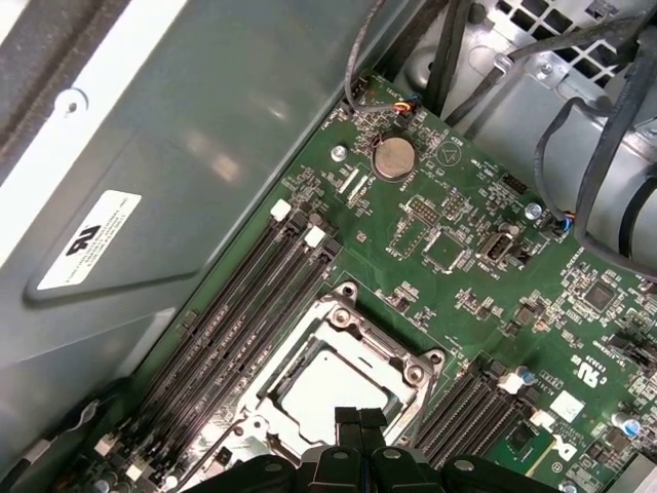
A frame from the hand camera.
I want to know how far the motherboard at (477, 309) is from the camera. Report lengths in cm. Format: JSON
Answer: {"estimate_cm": 20.4}
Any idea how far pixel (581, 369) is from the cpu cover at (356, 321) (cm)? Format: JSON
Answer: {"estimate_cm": 11.6}
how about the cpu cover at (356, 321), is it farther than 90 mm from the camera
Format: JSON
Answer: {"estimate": true}
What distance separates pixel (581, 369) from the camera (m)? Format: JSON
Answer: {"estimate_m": 0.202}
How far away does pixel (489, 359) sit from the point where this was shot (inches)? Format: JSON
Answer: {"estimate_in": 8.0}
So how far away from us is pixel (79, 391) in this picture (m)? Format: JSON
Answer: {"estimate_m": 0.183}
